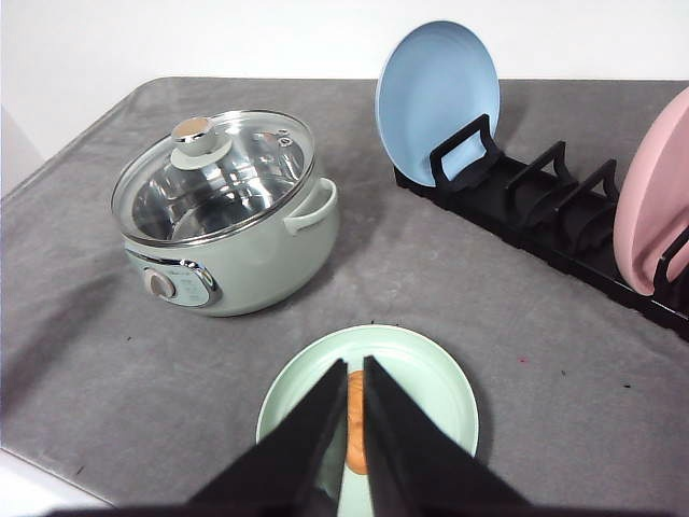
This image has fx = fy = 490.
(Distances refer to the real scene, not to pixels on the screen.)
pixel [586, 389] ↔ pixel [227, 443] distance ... 33.9 centimetres.
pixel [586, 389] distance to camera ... 44.3 centimetres.
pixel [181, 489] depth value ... 45.2 centimetres.
